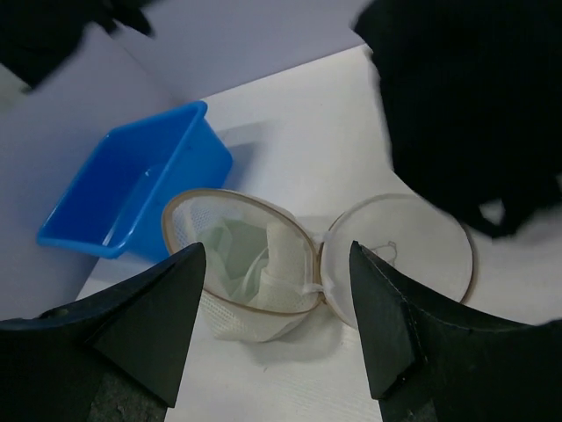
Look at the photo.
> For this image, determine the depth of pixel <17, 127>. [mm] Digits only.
703
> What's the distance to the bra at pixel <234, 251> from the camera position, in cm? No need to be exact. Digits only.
45
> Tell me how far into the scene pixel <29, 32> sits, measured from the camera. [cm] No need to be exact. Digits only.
21
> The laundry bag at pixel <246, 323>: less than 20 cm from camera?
no
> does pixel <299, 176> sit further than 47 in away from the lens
no
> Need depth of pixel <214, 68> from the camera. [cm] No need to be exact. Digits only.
85
